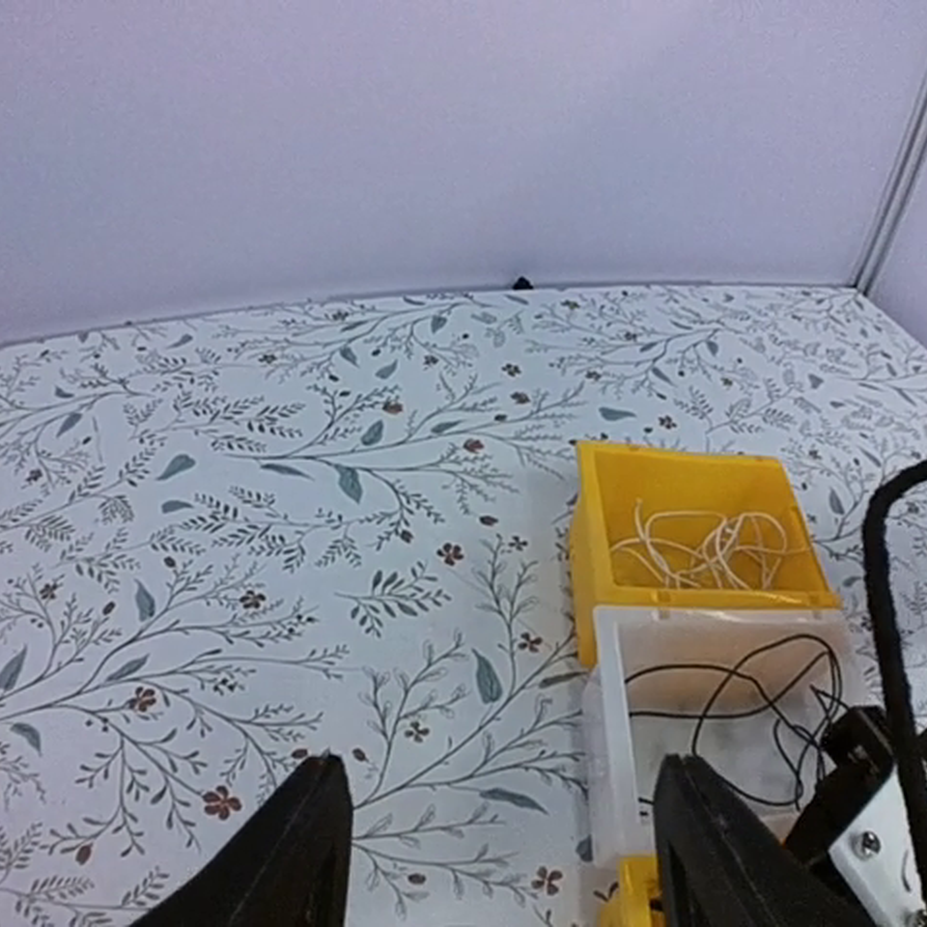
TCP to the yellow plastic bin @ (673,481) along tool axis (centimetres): 29.6
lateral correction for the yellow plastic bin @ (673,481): right
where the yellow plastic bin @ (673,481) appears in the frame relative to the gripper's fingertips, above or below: above
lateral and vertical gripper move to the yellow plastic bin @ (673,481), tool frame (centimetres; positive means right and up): 10.6, -10.2
